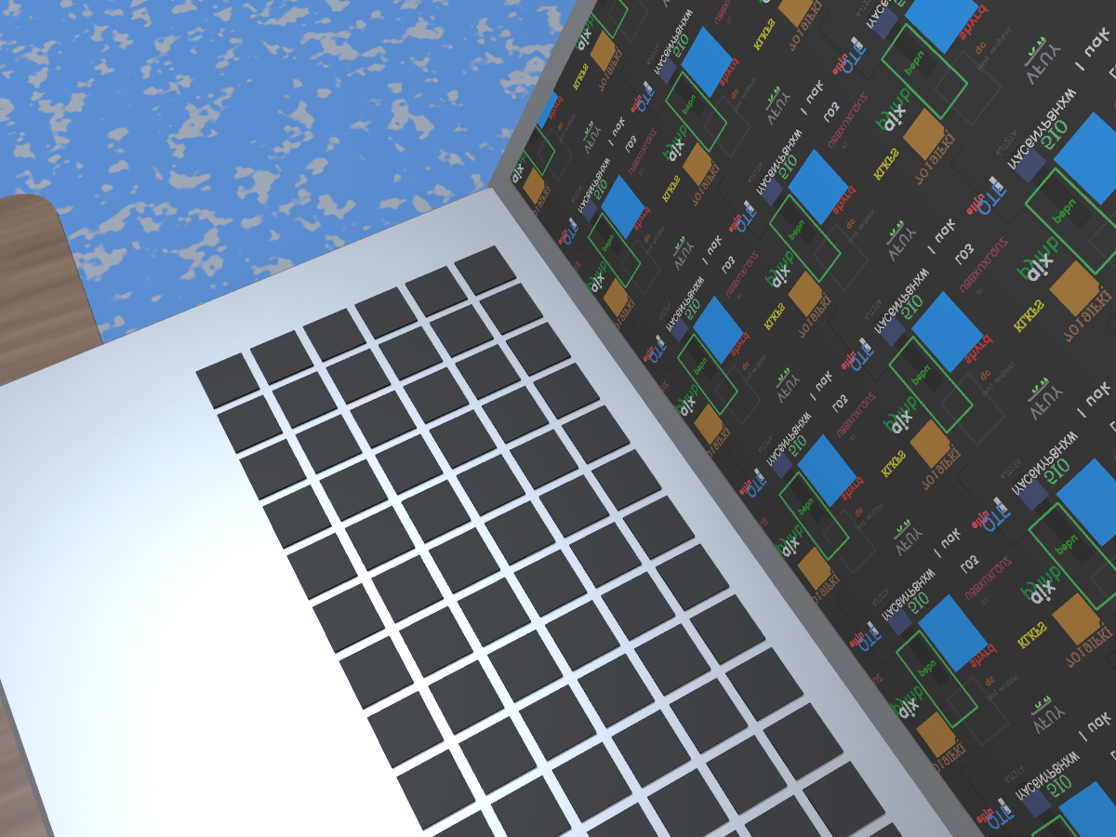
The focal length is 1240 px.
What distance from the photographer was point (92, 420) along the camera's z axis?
1.308 ft

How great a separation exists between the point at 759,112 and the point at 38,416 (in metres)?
0.244

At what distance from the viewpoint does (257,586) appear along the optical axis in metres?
0.369

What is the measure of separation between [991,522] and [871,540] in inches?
1.49

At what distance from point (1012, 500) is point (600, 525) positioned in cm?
12.5

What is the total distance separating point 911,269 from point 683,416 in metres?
0.096

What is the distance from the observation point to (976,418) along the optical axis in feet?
1.023

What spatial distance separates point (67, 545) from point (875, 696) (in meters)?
0.241

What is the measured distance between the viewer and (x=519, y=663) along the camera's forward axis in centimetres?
35.7

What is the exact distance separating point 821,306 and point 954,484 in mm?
61

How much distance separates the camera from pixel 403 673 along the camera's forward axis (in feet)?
1.163

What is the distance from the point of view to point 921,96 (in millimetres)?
312

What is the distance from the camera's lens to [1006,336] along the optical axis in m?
0.303

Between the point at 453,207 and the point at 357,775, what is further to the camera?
the point at 453,207

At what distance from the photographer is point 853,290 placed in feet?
1.101

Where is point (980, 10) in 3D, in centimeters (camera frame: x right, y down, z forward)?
(10.1, -9.7, 29.7)

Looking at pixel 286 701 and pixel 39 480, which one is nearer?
pixel 286 701

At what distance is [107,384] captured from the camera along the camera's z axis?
1.332 feet

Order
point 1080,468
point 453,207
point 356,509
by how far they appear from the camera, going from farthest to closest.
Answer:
point 453,207 > point 356,509 > point 1080,468

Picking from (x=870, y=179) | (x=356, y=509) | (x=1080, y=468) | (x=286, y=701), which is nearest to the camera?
(x=1080, y=468)

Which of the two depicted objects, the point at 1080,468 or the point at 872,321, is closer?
the point at 1080,468

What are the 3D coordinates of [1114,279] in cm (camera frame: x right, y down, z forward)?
(12.5, -3.1, 28.0)

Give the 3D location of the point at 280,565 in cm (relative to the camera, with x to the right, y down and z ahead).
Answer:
(-8.3, 4.4, 37.3)
